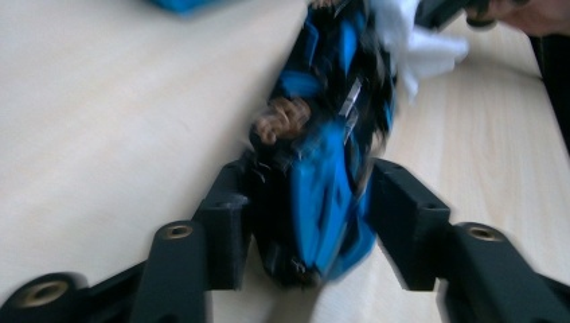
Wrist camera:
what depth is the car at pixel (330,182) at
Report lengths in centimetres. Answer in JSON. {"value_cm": 9}
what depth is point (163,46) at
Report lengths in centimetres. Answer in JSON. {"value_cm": 18}
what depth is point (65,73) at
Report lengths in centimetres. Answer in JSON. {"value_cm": 14}
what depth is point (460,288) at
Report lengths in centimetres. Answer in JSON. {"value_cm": 6}
